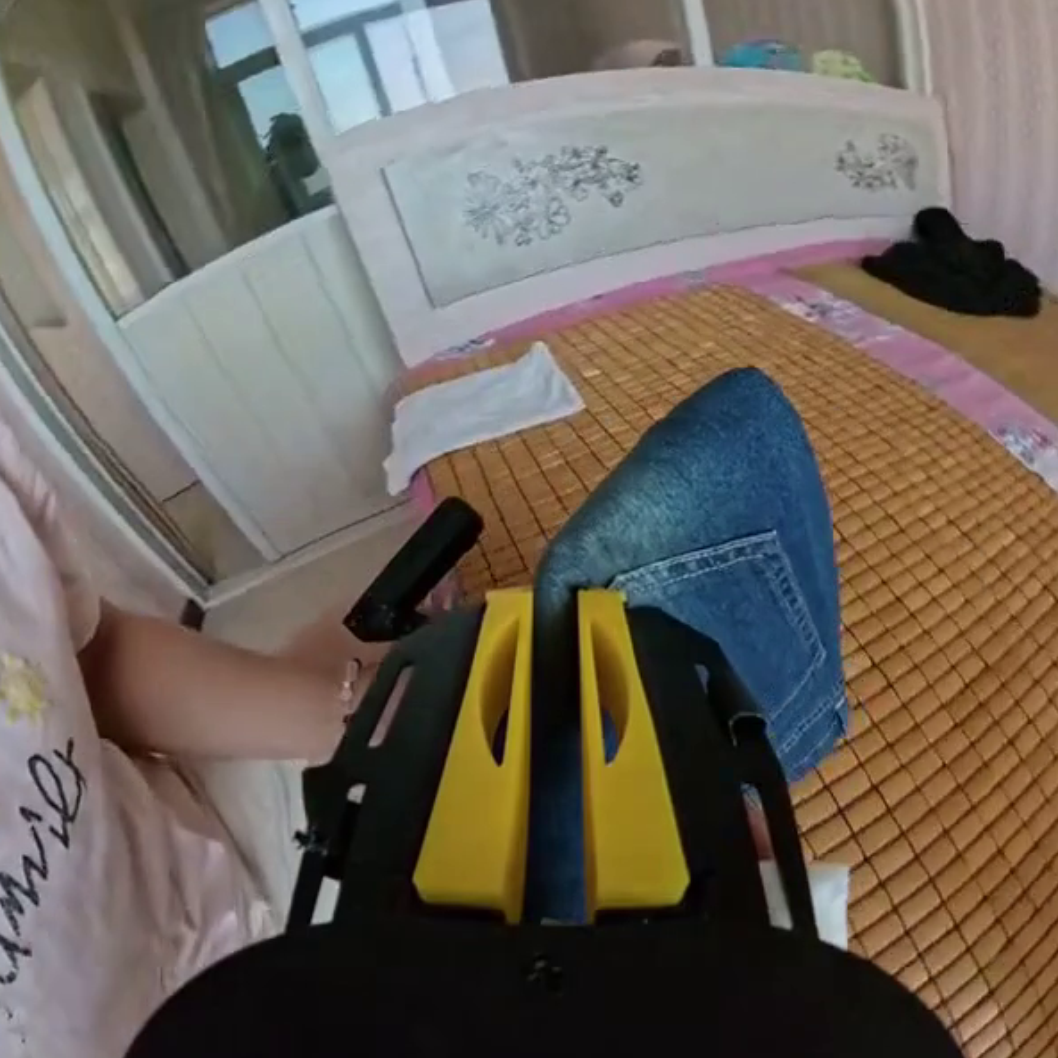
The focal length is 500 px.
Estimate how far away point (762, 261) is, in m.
1.075
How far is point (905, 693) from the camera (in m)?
0.409
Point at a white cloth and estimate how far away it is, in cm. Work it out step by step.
Location: (477, 409)
Opposite edges: (391, 449), (564, 373)
Apparent span = sqrt((564 - 391)**2 + (449 - 373)**2) = 189 px
Physical span ~ 33.6 cm
Depth = focal length * physical span / apparent span = 500 * 33.6 / 189 = 88.9 cm
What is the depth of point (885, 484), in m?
0.573
